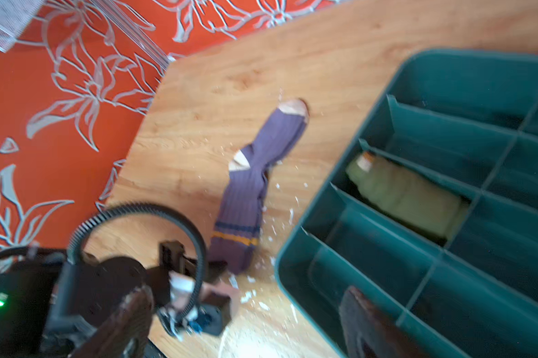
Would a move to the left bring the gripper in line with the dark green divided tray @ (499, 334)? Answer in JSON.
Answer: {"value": false}
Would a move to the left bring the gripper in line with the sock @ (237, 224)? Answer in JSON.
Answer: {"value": true}
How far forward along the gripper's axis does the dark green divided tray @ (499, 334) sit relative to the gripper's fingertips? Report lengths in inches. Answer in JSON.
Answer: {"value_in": 2.3}
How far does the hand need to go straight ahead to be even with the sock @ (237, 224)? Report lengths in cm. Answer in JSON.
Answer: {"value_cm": 25.8}
